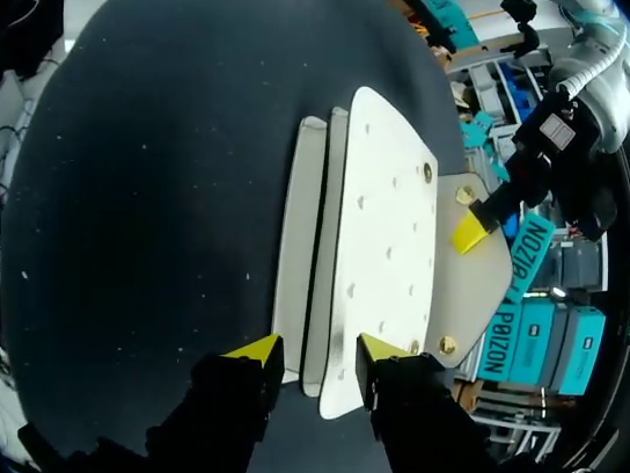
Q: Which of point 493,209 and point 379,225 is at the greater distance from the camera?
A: point 493,209
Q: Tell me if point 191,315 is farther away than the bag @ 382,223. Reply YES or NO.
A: NO
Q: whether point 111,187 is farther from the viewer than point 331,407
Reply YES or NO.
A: NO
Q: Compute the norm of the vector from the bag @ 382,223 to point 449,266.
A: 10.6 centimeters
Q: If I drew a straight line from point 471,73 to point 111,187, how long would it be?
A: 381.8 centimeters
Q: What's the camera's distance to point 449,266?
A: 20.0 centimeters
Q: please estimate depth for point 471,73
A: 227.6 centimeters
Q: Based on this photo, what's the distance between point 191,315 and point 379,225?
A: 12.0 centimeters
